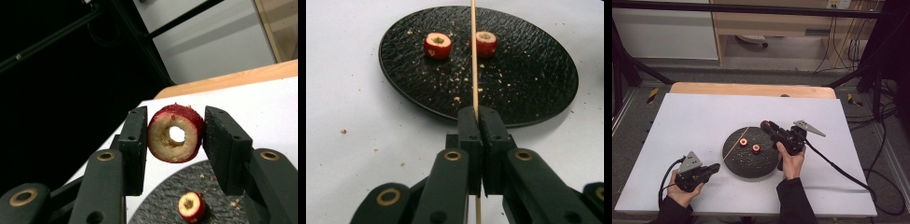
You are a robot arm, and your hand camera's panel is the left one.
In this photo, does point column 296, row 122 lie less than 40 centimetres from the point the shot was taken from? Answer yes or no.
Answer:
yes
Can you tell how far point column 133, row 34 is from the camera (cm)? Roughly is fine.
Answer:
149 centimetres
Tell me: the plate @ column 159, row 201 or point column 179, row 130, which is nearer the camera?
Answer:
the plate @ column 159, row 201
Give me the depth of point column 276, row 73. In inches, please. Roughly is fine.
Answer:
15 inches
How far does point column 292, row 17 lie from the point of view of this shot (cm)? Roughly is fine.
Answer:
121 centimetres
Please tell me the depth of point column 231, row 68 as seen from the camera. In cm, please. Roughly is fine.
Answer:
160 centimetres
